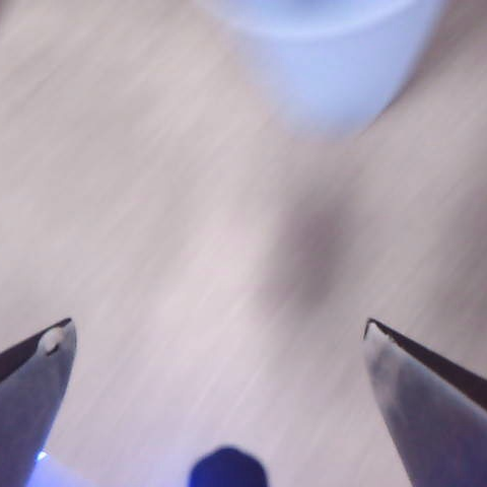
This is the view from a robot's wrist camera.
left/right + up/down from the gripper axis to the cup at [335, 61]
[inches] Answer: right: 1.2 in, up: 2.9 in
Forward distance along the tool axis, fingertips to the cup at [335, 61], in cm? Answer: 2.0 cm
